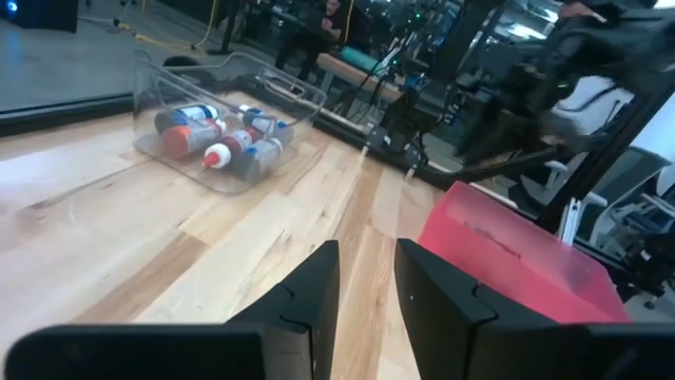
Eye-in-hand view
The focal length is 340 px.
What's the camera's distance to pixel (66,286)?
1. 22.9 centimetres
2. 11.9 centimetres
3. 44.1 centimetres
1.

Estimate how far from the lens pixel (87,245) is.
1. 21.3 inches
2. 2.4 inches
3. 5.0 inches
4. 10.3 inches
4.

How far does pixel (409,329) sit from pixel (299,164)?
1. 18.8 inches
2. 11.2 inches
1.

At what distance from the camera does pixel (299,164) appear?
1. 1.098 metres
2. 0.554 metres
2.

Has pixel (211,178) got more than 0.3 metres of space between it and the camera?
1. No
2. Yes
2.

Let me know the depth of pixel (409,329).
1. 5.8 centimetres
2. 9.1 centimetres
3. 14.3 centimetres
2.

